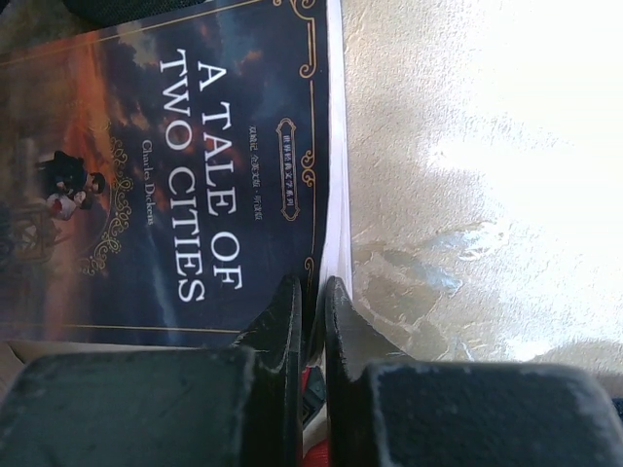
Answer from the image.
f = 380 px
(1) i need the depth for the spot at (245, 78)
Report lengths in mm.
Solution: It's 145 mm away.
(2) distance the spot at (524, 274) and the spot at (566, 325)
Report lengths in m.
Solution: 0.024 m or so.
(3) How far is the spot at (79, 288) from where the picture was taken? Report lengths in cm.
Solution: Estimated at 17.8 cm.
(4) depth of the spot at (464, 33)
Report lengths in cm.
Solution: 14.2 cm from the camera.
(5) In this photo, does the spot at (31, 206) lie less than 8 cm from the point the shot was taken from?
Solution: no
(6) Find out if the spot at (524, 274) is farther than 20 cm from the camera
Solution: no
